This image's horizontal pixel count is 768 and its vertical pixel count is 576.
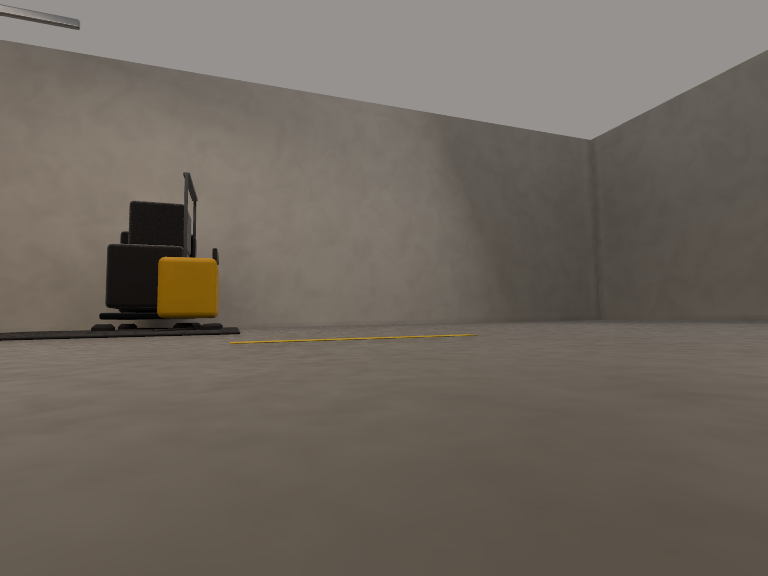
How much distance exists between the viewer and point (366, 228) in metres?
6.077

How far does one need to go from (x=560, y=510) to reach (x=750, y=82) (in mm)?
7447

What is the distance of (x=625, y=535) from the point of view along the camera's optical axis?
0.525ft

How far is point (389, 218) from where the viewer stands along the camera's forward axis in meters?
6.214

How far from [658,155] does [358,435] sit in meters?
7.837

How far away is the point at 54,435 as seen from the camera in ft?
1.043

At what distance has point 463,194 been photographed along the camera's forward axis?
668.6 cm

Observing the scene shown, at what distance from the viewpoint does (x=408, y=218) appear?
6321 millimetres

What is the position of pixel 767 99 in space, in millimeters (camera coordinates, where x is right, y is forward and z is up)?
(4774, 5150, 2347)

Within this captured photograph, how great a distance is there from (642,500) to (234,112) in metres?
6.281

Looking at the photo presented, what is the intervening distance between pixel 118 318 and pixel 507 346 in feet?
12.002

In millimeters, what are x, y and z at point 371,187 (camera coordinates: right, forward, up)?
(-186, 6153, 1495)

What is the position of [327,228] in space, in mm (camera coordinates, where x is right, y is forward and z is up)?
(-803, 5878, 845)

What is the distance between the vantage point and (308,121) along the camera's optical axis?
5.902 metres

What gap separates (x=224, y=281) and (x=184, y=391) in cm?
518.4

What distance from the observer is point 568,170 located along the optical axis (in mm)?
7477

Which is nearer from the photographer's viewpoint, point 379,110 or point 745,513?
point 745,513

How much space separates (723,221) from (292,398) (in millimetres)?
7044

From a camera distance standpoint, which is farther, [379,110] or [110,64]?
[379,110]

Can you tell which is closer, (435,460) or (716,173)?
(435,460)

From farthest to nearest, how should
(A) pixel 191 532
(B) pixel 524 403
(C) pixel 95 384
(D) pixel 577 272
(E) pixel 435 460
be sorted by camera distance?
(D) pixel 577 272 → (C) pixel 95 384 → (B) pixel 524 403 → (E) pixel 435 460 → (A) pixel 191 532

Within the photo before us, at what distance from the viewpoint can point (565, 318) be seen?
719.8cm

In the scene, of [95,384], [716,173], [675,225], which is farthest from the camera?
[675,225]
